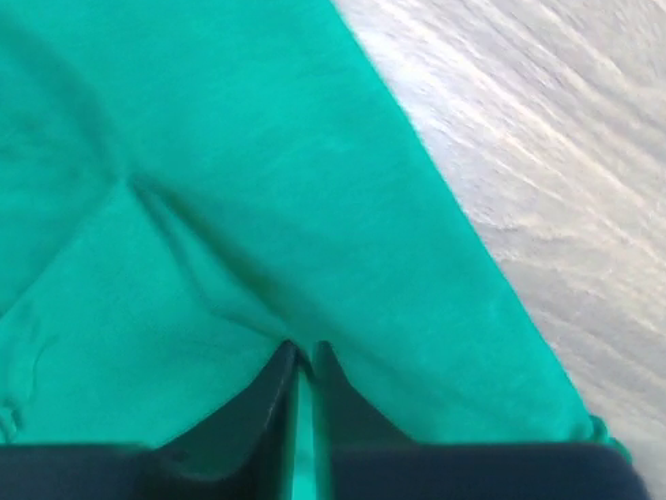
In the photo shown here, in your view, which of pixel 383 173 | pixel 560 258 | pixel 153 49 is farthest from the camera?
pixel 560 258

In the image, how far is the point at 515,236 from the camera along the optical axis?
20.8cm

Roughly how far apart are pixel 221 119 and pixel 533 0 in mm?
115

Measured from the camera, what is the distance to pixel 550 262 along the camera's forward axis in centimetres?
21.4

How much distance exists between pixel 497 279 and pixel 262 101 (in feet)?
0.342

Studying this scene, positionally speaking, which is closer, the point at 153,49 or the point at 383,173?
the point at 153,49

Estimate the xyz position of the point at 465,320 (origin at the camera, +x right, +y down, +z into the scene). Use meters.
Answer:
(0.048, 0.026, 0.197)

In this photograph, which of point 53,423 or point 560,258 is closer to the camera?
point 53,423

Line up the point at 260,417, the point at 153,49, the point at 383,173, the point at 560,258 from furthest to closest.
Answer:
the point at 560,258, the point at 383,173, the point at 153,49, the point at 260,417

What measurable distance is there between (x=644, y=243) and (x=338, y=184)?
0.135 m

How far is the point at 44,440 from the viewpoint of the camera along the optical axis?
179 millimetres

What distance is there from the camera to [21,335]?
0.555ft

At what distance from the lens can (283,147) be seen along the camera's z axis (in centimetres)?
17.2

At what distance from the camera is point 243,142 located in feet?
0.552

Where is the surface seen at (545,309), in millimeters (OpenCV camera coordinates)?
(86, 24, 219)

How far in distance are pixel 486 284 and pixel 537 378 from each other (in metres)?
0.045

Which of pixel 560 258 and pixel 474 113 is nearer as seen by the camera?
pixel 474 113

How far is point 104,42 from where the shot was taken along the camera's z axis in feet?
0.511

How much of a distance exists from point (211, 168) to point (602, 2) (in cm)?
14.9

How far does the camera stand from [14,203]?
159mm

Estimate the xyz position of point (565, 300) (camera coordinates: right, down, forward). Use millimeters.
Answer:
(95, 21, 220)

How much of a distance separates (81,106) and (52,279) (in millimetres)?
54

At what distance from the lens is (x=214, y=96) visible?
164 mm
